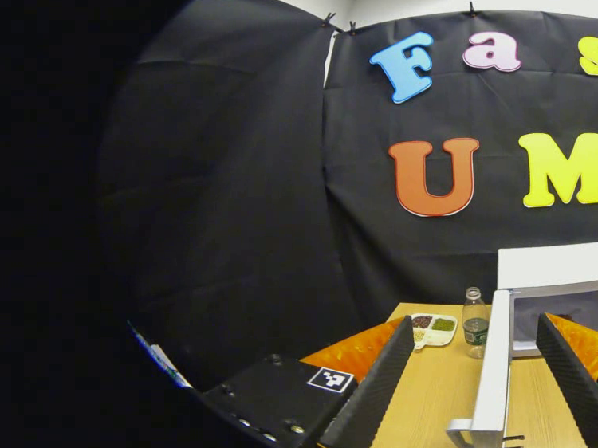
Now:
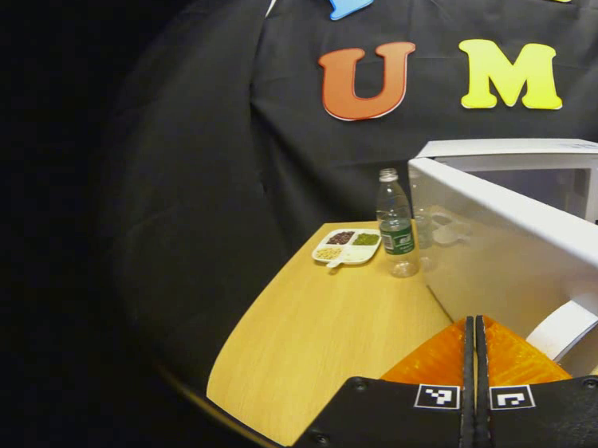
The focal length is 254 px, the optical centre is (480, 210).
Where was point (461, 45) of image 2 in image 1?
[520, 141]
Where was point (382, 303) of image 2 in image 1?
[464, 382]
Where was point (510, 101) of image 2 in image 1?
[566, 198]
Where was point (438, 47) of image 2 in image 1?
[500, 143]
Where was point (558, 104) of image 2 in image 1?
out of view
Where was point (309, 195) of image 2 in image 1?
[385, 277]
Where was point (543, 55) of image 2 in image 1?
[595, 145]
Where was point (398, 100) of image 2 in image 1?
[467, 200]
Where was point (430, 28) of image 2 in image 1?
[491, 120]
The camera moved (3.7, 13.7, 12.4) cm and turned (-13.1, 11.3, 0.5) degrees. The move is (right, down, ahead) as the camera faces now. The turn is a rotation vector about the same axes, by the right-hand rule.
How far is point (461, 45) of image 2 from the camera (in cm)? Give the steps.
Match in image 1: (520, 141)
Lens distortion: too large to triangulate
Estimated depth ≈ 64.4 cm
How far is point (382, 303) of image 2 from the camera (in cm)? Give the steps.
Match in image 1: (464, 382)
Lens distortion: too large to triangulate
Estimated depth ≈ 36.5 cm
